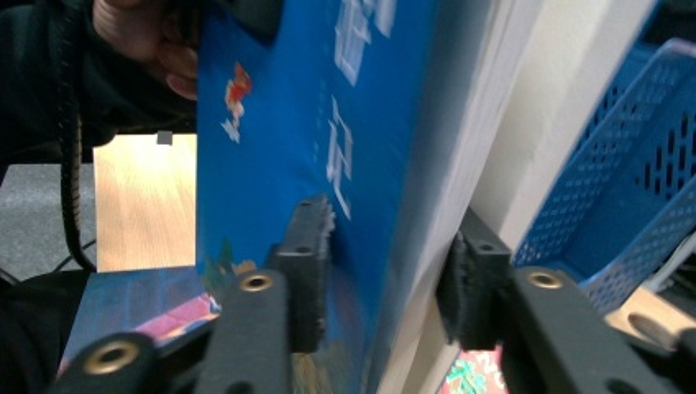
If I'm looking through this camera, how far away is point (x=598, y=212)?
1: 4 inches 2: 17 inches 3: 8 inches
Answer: 2: 17 inches
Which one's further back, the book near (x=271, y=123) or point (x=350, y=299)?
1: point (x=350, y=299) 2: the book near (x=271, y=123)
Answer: 2: the book near (x=271, y=123)
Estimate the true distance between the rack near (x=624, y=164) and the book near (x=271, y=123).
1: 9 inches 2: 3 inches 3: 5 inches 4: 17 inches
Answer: 4: 17 inches
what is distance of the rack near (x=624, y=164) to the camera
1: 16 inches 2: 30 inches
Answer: 1: 16 inches
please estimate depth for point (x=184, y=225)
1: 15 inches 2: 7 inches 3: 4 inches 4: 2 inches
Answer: 1: 15 inches
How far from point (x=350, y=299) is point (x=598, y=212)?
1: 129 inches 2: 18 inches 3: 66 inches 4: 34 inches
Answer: 2: 18 inches
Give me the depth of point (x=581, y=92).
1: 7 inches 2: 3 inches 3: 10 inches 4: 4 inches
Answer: 2: 3 inches
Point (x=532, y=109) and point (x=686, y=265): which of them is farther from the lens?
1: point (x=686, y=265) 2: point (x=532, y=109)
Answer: 1: point (x=686, y=265)
